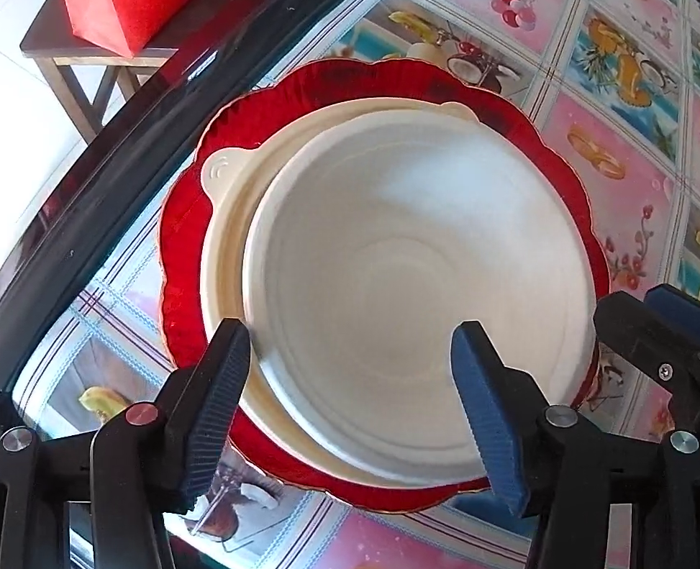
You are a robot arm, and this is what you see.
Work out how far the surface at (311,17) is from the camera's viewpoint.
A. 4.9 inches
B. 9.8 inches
B
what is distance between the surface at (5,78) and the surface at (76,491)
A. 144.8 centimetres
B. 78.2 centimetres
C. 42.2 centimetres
A
